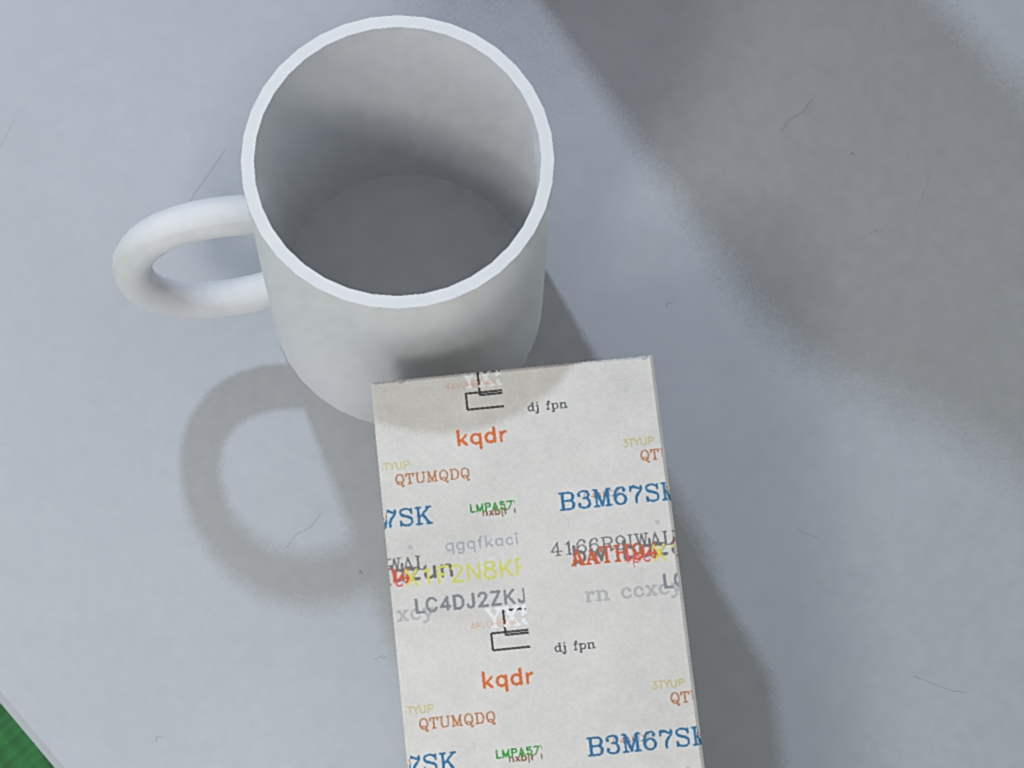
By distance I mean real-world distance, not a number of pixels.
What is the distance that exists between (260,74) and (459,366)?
12.3 centimetres

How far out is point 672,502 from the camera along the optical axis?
28.88 inches

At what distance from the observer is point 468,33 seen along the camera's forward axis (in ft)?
2.161

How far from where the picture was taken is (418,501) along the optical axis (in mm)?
653

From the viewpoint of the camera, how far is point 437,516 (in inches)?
25.67

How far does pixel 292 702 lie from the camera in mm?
717

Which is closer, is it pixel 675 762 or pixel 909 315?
pixel 675 762

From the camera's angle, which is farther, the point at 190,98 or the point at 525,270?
the point at 190,98

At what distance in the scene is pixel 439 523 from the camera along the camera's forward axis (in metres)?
0.651

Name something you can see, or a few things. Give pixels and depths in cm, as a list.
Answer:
- mug (378,210): 75.1 cm

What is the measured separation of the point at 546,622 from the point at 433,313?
0.254 ft

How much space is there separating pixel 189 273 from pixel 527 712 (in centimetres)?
17.9

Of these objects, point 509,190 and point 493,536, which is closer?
point 493,536

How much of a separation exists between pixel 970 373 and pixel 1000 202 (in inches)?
1.99

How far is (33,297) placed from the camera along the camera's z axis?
0.747m

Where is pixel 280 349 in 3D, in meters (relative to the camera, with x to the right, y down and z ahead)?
(-0.063, -0.009, 0.744)

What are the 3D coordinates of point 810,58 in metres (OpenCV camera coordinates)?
(0.084, -0.091, 0.771)

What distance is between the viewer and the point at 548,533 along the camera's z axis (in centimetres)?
65.1
